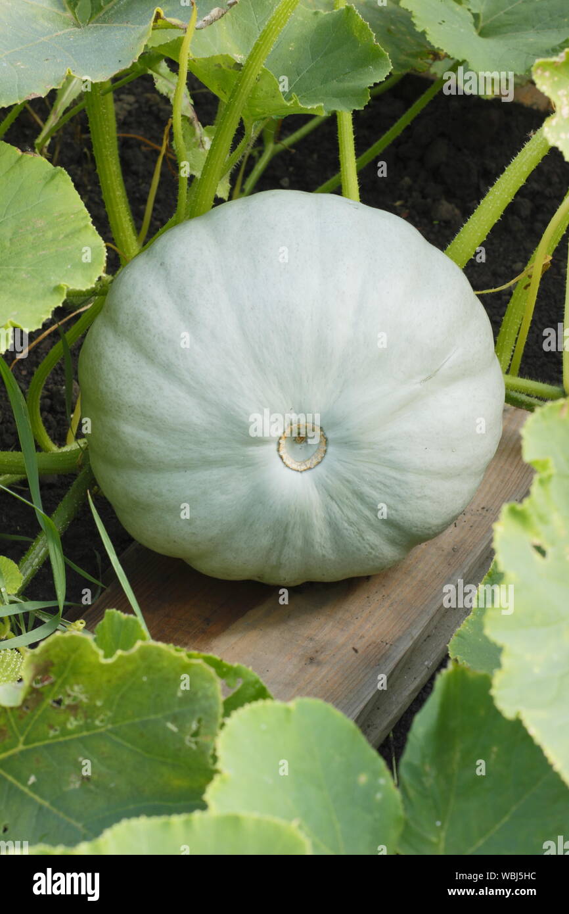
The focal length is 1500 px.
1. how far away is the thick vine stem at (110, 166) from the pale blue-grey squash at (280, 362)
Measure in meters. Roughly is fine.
0.32 m
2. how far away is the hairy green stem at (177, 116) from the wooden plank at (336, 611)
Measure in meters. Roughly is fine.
0.39 m
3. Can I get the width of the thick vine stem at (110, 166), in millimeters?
19 mm
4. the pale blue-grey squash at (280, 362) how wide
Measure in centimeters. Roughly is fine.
30 cm
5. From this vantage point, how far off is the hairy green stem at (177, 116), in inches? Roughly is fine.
45 in
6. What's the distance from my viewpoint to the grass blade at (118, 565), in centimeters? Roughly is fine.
105 cm
